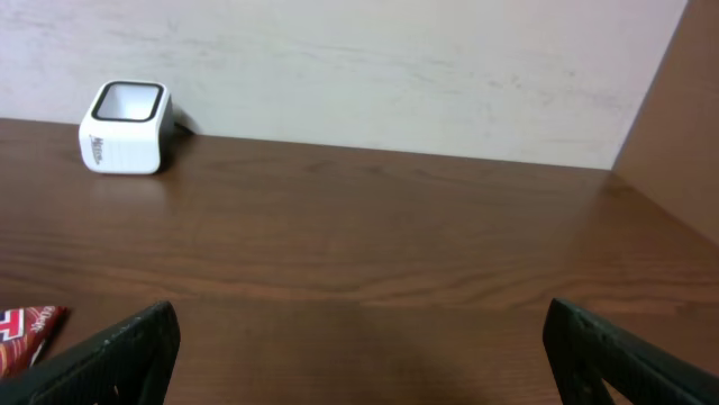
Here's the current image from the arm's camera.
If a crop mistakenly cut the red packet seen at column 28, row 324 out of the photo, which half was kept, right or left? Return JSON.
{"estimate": "right"}
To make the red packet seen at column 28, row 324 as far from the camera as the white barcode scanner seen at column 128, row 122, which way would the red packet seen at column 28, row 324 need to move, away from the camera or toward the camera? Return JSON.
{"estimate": "away from the camera"}
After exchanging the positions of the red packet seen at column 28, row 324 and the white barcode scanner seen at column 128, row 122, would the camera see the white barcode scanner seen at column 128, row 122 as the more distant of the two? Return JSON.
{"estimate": "no"}
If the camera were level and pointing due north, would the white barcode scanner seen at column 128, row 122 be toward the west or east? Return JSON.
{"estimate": "west"}
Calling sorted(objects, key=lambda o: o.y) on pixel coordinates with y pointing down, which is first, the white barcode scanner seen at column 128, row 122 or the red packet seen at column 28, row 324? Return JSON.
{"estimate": "the white barcode scanner"}
